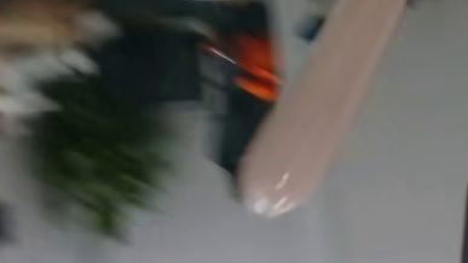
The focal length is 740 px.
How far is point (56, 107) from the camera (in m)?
2.361
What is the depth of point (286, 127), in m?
0.126
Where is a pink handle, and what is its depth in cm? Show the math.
Location: (295, 146)
Endpoints: (316, 45), (371, 77)
Size in pixels = √((371 - 316)² + (77 - 45)²) = 64 px
Real size ≈ 1.1 cm
Distance from the camera = focal length × real size / size in pixels = 740 × 1.1 / 64 = 12.7 cm
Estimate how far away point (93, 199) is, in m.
2.402
